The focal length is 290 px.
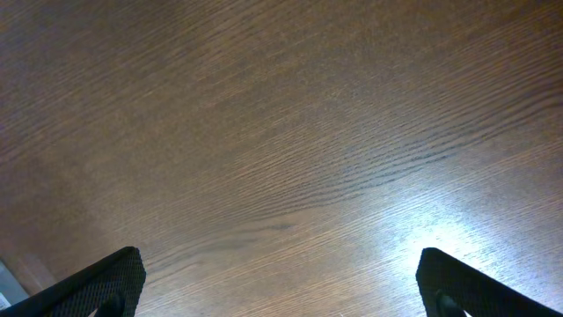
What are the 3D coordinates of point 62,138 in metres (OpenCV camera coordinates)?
(-0.208, -0.018, 0.271)

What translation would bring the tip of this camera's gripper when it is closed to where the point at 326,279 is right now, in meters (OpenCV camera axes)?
(0.049, 0.089, 0.194)

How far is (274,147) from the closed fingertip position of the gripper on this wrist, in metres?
0.173

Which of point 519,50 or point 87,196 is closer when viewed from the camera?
point 519,50

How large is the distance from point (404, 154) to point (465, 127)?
0.188 feet

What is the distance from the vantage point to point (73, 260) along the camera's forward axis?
0.299m

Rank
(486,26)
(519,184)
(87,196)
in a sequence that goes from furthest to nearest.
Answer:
(87,196) → (519,184) → (486,26)

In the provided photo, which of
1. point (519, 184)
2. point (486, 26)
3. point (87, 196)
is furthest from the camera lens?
point (87, 196)

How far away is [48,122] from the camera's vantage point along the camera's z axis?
26.8cm

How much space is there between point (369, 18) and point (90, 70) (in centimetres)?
24.9

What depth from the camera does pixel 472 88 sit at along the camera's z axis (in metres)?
0.243

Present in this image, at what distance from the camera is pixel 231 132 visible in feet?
0.857

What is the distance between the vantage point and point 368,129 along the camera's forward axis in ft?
0.836

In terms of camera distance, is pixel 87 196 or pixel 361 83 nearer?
pixel 361 83

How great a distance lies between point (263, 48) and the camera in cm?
24.4

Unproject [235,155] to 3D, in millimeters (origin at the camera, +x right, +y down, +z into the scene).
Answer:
(-41, -2, 266)

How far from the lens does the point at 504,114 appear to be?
24.6cm

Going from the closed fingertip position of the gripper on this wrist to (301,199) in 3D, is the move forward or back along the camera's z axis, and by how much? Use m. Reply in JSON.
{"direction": "forward", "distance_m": 0.177}

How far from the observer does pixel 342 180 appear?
10.47 inches

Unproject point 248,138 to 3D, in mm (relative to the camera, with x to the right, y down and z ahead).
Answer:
(-28, -17, 262)

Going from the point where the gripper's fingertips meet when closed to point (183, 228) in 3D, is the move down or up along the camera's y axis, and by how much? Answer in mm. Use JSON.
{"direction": "down", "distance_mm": 36}

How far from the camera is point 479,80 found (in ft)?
0.791

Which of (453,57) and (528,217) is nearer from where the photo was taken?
(453,57)

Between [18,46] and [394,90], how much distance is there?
1.102 feet

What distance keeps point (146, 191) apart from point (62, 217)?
0.097 m

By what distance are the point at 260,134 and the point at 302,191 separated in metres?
0.066

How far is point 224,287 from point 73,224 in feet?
0.552
